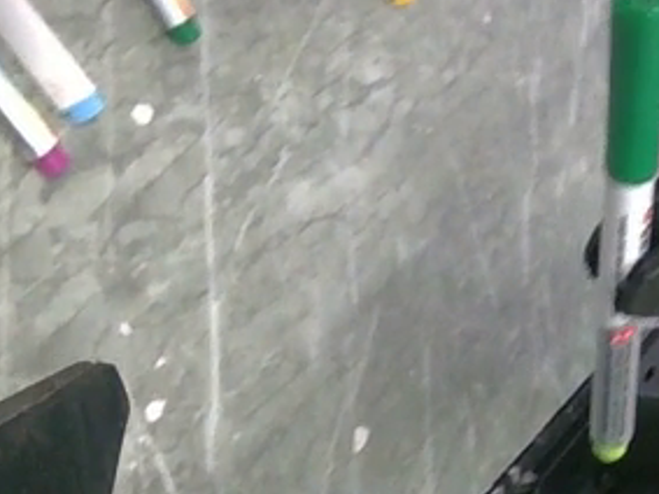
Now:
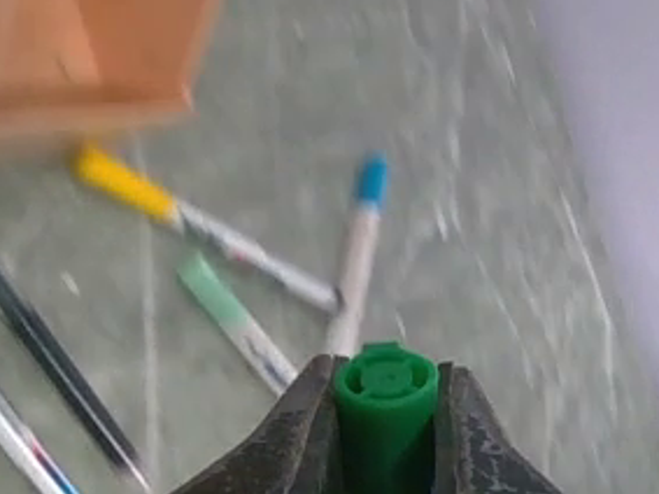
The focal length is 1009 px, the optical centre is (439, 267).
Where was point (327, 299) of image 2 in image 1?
out of view
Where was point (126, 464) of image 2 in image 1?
out of view
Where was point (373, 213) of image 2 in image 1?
out of view
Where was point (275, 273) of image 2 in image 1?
out of view
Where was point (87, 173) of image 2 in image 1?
out of view
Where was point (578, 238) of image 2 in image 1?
out of view
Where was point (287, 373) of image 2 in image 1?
out of view
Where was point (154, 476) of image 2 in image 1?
out of view
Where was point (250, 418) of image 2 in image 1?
out of view
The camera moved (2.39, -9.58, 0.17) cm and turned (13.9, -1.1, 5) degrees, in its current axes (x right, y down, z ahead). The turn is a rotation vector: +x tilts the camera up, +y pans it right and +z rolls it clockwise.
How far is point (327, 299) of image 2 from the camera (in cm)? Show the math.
Match in image 1: out of view, so can't triangulate
Depth ≈ 44.8 cm
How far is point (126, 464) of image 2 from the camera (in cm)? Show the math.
Match in image 1: out of view, so can't triangulate
Depth ≈ 34.9 cm
